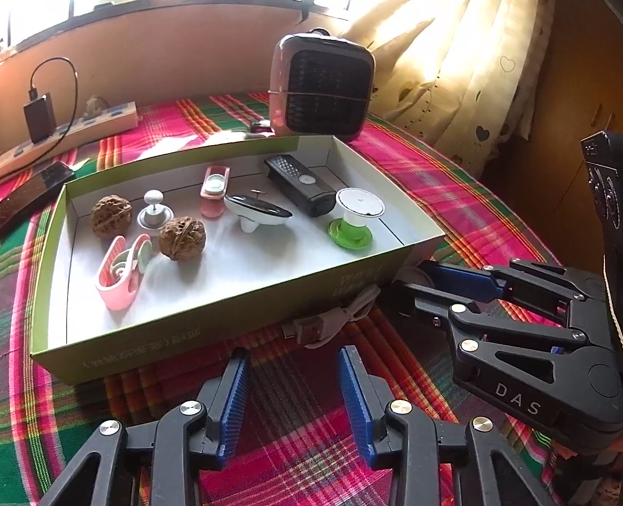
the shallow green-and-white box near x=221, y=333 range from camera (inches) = 4.8
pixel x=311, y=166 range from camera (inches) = 10.4
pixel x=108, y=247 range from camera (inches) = 6.0
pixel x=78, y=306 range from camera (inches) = 4.6
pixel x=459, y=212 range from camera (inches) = 11.0
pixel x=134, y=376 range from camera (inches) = 4.1
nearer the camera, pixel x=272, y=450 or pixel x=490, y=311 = pixel x=272, y=450
